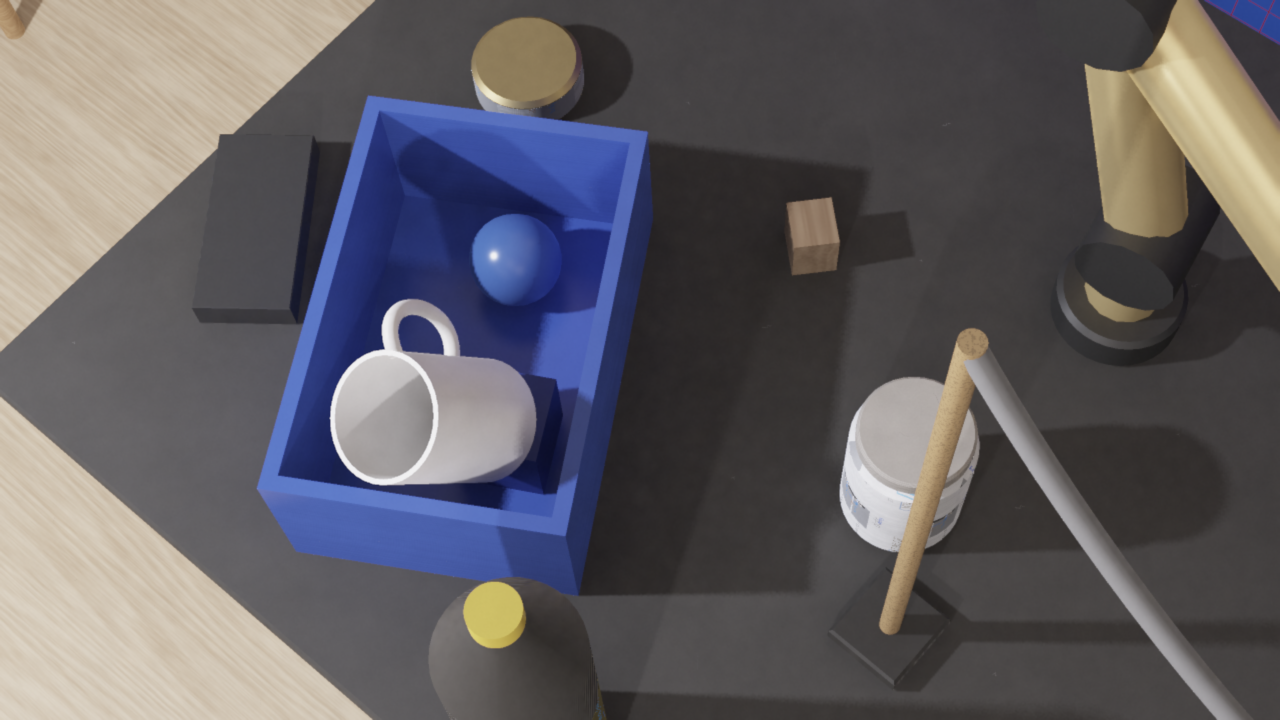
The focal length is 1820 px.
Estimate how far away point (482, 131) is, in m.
1.275
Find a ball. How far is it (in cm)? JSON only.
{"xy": [515, 259], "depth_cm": 128.0}
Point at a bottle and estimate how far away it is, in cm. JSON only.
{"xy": [514, 655], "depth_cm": 93.3}
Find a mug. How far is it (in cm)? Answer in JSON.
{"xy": [402, 411], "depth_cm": 119.3}
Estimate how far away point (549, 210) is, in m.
1.361
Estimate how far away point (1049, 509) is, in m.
1.255
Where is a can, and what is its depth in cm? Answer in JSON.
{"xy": [528, 69], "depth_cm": 138.5}
